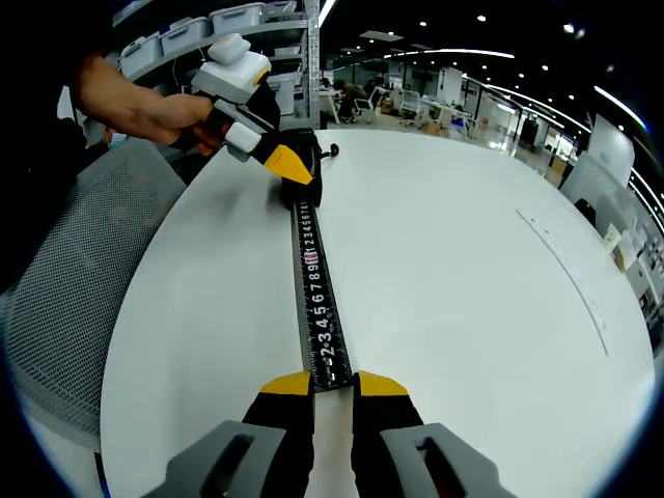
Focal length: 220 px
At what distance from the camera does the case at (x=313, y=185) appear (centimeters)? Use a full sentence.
The case at (x=313, y=185) is at a depth of 23 cm.
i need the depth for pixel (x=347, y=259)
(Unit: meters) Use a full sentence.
Pixel (x=347, y=259) has a depth from the camera of 0.19 m.
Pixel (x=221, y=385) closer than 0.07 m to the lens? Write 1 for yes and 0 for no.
0
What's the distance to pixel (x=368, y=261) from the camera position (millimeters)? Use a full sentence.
Along the camera's viewing axis, pixel (x=368, y=261) is 192 mm out.
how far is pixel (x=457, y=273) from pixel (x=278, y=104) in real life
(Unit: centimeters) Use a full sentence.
Measured point to point, pixel (x=278, y=104) and pixel (x=457, y=273) are 117 cm apart.
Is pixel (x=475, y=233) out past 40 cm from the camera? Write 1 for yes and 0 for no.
0
